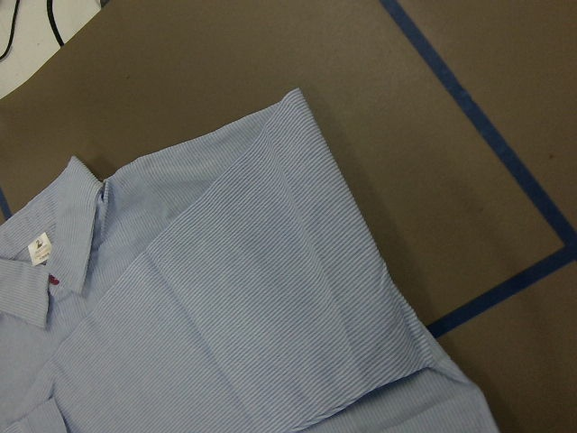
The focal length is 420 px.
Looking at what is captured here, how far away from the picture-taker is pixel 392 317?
278 mm

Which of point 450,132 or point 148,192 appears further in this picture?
point 148,192

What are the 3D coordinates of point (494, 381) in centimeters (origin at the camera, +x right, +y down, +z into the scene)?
(13.4, 10.8, 27.1)

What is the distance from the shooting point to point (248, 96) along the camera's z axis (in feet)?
1.133

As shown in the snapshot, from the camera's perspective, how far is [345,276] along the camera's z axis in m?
0.292

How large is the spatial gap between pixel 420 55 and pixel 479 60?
0.040 meters

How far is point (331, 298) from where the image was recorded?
0.297 meters

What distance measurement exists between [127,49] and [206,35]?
84 millimetres

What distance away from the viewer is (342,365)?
290 millimetres

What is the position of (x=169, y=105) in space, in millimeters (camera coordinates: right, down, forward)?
(-106, -97, 369)

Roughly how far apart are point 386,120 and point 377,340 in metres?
0.157

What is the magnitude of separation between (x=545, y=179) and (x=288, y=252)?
0.597 ft

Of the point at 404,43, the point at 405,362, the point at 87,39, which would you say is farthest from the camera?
the point at 87,39

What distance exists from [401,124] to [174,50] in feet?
0.697

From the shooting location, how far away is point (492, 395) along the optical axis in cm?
27.1

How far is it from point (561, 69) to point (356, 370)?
0.243 meters

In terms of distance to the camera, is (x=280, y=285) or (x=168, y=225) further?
(x=168, y=225)

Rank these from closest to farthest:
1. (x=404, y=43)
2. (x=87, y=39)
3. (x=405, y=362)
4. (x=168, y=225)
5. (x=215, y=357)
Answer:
1. (x=405, y=362)
2. (x=404, y=43)
3. (x=215, y=357)
4. (x=168, y=225)
5. (x=87, y=39)

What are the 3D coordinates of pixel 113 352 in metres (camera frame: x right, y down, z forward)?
(-0.153, 0.119, 0.361)

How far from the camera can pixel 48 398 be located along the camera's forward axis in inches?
14.91

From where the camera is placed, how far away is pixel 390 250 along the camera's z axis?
0.980ft

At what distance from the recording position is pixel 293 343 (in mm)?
309
